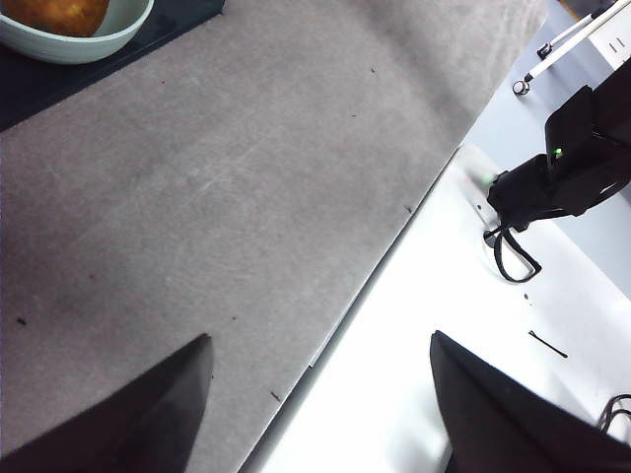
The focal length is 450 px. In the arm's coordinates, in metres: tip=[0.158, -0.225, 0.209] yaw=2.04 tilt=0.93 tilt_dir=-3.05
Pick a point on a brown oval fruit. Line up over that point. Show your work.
Brown oval fruit: at (60, 17)
Spot straight below the gripper: (188, 416)
Gap right in the picture ≈ -0.123 m
Gap up in the picture ≈ 0.232 m
Picture right, in the arm's axes = (cos(yaw), sin(yaw)) = (cos(2.04), sin(2.04)) = (-0.452, 0.892)
Picture up, in the arm's axes = (-sin(yaw), cos(yaw)) = (-0.892, -0.452)
Move = gap right × picture right + gap up × picture up = -0.123 × (-0.452, 0.892) + 0.232 × (-0.892, -0.452) = (-0.151, -0.215) m
New position = tip + move = (0.158, -0.225) + (-0.151, -0.215) = (0.007, -0.440) m
Length of the move = √((-0.151)² + (-0.215)²) = 0.263 m
Lined up before moving (within 0.02 m)? 0.263 ≥ 0.02, so no
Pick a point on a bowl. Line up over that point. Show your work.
Bowl: at (125, 15)
Spot straight below the gripper: (188, 416)
Gap right in the picture ≈ -0.088 m
Gap up in the picture ≈ 0.252 m
Picture right, in the arm's axes = (cos(yaw), sin(yaw)) = (cos(2.04), sin(2.04)) = (-0.452, 0.892)
Picture up, in the arm's axes = (-sin(yaw), cos(yaw)) = (-0.892, -0.452)
Move = gap right × picture right + gap up × picture up = -0.088 × (-0.452, 0.892) + 0.252 × (-0.892, -0.452) = (-0.185, -0.192) m
New position = tip + move = (0.158, -0.225) + (-0.185, -0.192) = (-0.027, -0.417) m
Length of the move = √((-0.185)² + (-0.192)²) = 0.267 m
Lined up before moving (within 0.02 m)? 0.267 ≥ 0.02, so no
